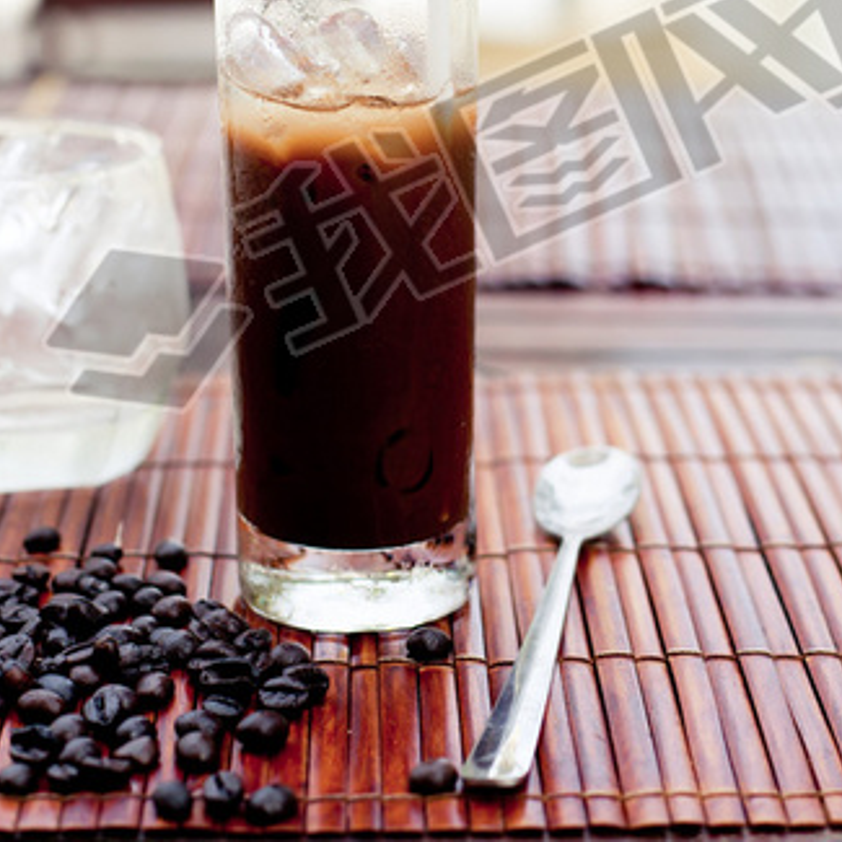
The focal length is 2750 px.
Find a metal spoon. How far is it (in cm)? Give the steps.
Location: (573, 522)
Edges: (490, 786), (604, 446)
Size in the image = √((604 − 490)² + (786 − 446)²) = 359 px
Real size ≈ 8.0 cm
Distance = focal length × real size / size in the image = 2750 × 8.0 / 359 = 61.3 cm
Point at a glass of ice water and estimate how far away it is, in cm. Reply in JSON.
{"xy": [9, 299], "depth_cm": 62.3}
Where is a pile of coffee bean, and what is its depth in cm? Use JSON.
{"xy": [71, 677], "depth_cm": 55.0}
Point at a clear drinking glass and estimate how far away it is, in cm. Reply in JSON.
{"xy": [348, 242], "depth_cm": 56.2}
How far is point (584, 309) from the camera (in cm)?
75.4
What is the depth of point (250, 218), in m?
0.570
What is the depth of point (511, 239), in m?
0.792
